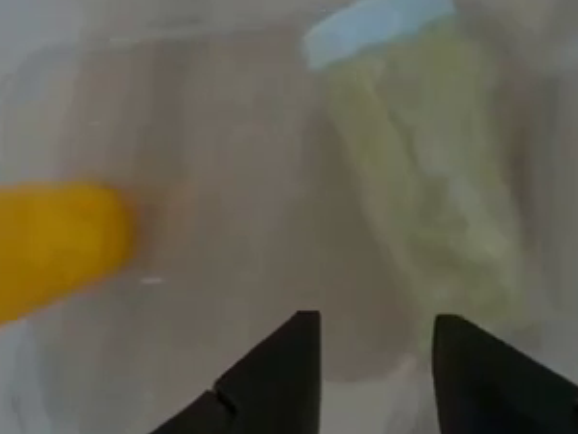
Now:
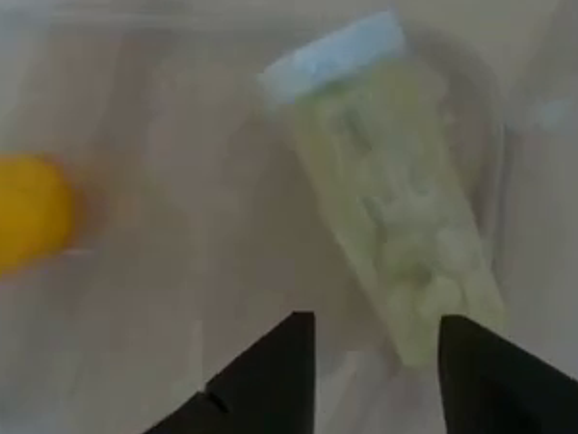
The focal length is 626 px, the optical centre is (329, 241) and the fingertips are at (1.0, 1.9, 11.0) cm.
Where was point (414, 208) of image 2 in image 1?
[453, 188]
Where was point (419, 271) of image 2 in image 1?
[464, 255]
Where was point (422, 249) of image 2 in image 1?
[466, 231]
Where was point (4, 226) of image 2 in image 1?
[66, 249]
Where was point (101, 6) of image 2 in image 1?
[131, 29]
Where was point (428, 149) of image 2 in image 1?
[465, 118]
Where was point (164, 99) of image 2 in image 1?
[203, 109]
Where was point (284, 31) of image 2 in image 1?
[310, 18]
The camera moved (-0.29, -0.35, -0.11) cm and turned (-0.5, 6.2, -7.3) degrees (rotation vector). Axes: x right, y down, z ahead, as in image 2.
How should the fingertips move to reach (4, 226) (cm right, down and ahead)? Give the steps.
Same point in image 1: (66, 249)
Lens distortion: small
Corrected for the turn = (66, 249) rotated by (0.5, -6.2, 7.3) degrees = (-16, 204)
Shift in y = 204 − 226 = -22 px
Pixels from centre = 204 − 241 = -37 px
Depth = (focal length × move down − pixels from centre × move ahead) / shift = (626 × (-0.35) − (-37) × (-0.11)) / (-22) = (-219.1 − 4.07) / (-22) = -223.17 / (-22) = 10.1 cm
Right of the camera = (x − centre x) × depth / focal length = (4 − 329) × 10.1 / 626 = -5.2 cm
Down from the camera = (y − centre y) × depth / focal length = (226 − 241) × 10.1 / 626 = -0.2 cm
From the fingertips = (right, down, depth) − fingertips = (-5.2, -0.2, 10.1) − (1.0, 1.9, 11.0) = (-6.2, -2.1, -0.9) cm
Between the fingers? no
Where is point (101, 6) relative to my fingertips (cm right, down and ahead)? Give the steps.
Same point in image 1: (131, 29)
Lens distortion: small
Corrected for the turn = (131, 29) rotated by (0.5, -6.2, 7.3) degrees = (84, -14)
Shift in y = -14 − 6 = -20 px
Pixels from centre = -14 − 241 = -255 px
Depth = (focal length × move down − pixels from centre × move ahead) / shift = (626 × (-0.35) − (-255) × (-0.11)) / (-20) = (-219.1 − 28.05) / (-20) = -247.15 / (-20) = 12.4 cm
Right of the camera = (x − centre x) × depth / focal length = (101 − 329) × 12.4 / 626 = -4.5 cm
Down from the camera = (y − centre y) × depth / focal length = (6 − 241) × 12.4 / 626 = -4.7 cm
From the fingertips = (right, down, depth) − fingertips = (-4.5, -4.7, 12.4) − (1.0, 1.9, 11.0) = (-5.5, -6.6, 1.4) cm
Between the fingers? no
